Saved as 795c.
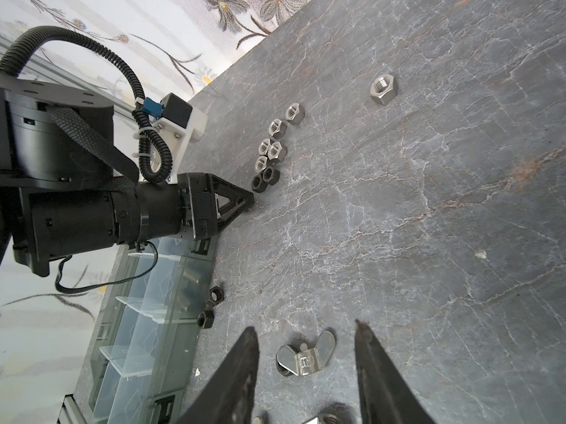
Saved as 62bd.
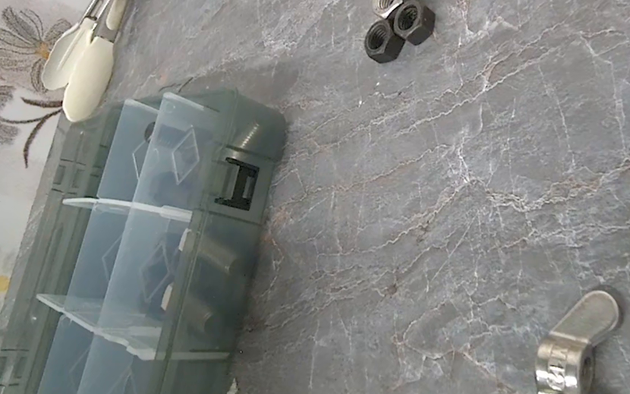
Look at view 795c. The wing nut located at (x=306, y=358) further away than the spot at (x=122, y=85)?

No.

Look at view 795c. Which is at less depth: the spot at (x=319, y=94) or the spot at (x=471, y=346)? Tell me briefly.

The spot at (x=471, y=346) is closest.

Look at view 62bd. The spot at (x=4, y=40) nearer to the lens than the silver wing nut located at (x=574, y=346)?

No.

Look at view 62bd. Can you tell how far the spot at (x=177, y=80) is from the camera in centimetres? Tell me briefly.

It's roughly 51.1 cm from the lens.

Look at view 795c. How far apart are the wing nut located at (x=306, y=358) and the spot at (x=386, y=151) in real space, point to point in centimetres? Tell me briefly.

It's about 18.6 cm.

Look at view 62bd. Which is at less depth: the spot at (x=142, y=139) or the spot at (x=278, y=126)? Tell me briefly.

Should be the spot at (x=278, y=126).

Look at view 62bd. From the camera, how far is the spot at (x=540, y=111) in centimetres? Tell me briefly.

Approximately 21.2 cm.

